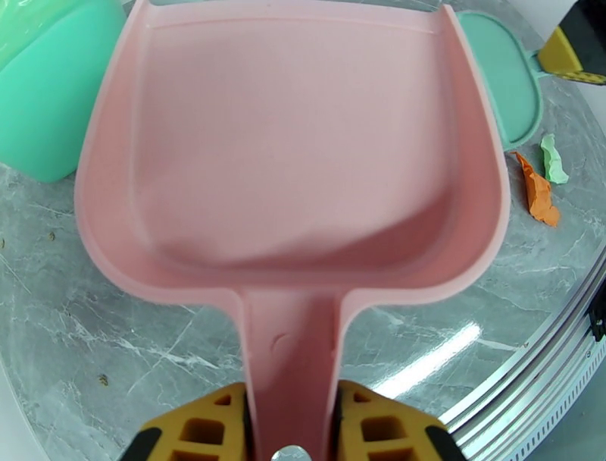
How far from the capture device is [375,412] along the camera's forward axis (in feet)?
0.235

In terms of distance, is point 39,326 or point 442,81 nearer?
point 442,81

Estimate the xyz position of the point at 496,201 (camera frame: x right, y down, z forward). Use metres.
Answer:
(0.062, -0.011, 0.083)

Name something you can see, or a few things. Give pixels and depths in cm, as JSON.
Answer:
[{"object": "pink dustpan", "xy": [295, 143], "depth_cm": 11.0}]

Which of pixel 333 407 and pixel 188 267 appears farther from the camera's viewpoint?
pixel 188 267

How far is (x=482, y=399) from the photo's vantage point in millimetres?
268

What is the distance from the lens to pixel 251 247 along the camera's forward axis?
108 millimetres

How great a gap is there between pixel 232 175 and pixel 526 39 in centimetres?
67.0

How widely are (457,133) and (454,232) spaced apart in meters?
0.039

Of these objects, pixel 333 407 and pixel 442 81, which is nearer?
pixel 333 407

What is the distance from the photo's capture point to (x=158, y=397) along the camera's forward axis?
252mm

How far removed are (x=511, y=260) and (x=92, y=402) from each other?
48.5 cm

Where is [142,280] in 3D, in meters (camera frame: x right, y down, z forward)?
(-0.042, 0.012, 0.079)

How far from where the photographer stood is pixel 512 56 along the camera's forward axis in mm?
167

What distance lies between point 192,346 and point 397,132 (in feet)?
0.802

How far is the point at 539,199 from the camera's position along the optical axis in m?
0.306

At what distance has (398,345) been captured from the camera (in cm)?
27.5

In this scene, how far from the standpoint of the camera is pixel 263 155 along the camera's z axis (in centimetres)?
10.9
